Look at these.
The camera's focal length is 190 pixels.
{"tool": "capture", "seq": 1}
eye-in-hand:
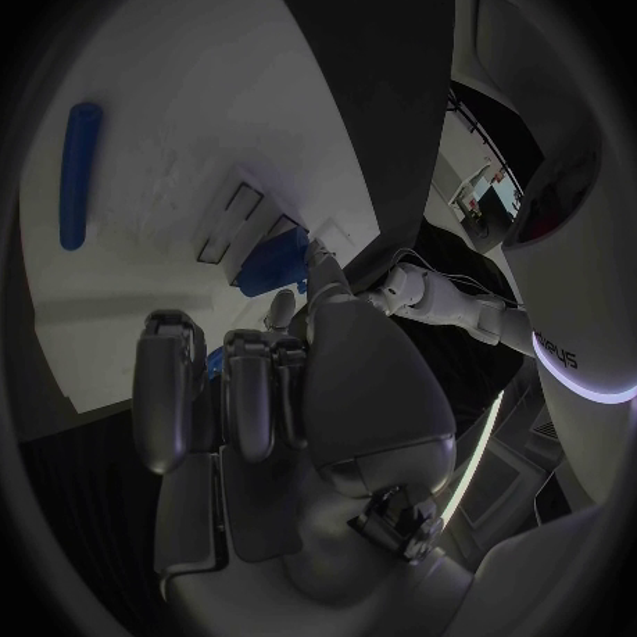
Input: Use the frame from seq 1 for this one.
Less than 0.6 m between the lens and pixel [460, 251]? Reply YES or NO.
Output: NO
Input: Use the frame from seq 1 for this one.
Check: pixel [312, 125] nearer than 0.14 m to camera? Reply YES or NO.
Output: YES
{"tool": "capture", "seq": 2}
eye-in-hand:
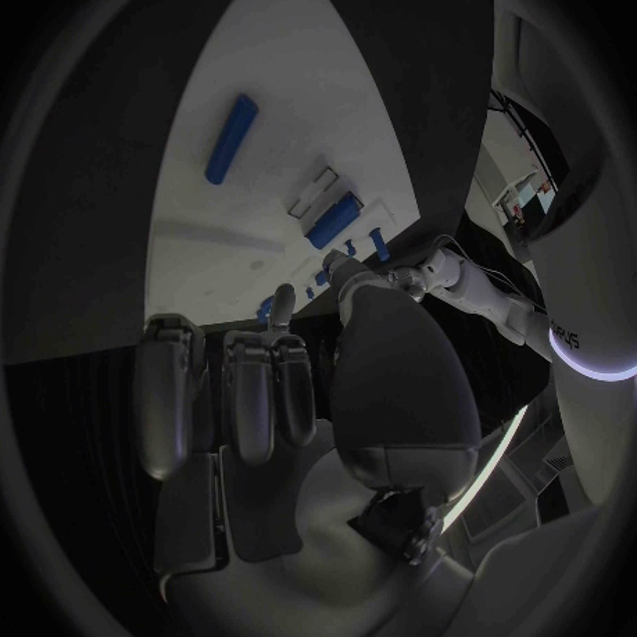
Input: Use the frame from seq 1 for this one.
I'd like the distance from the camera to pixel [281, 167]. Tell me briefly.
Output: It's 0.103 m away.
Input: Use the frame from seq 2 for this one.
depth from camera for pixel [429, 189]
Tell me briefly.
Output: Maybe 0.249 m.
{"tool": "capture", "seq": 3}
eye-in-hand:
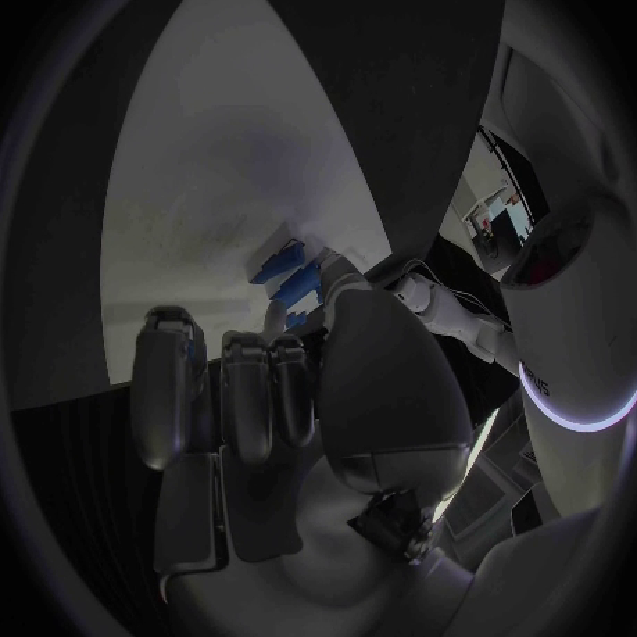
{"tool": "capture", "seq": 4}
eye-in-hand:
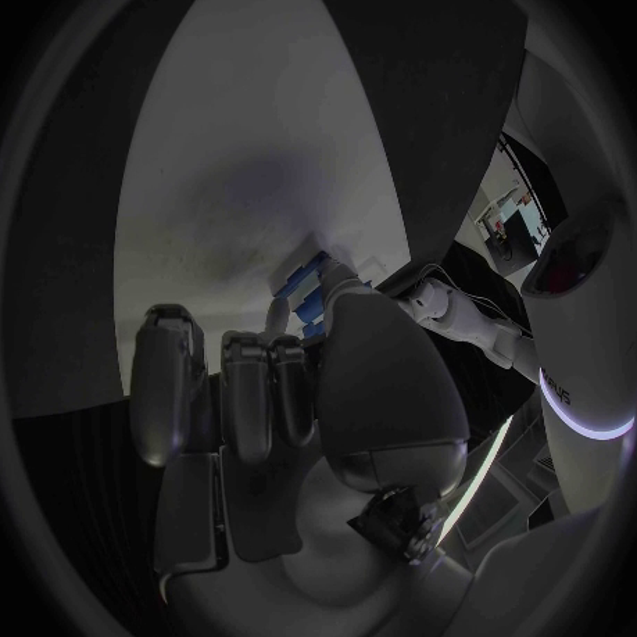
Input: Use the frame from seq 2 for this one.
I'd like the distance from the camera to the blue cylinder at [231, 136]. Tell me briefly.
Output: It's about 0.085 m away.
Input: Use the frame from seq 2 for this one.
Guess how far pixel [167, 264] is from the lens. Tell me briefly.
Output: I'd say 0.143 m.
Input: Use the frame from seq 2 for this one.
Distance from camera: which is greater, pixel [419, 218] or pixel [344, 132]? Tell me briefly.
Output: Pixel [419, 218] is the more distant one.
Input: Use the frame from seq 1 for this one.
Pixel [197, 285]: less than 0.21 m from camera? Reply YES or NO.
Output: YES
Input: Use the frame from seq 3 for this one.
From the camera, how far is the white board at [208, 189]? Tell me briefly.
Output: Around 0.080 m.
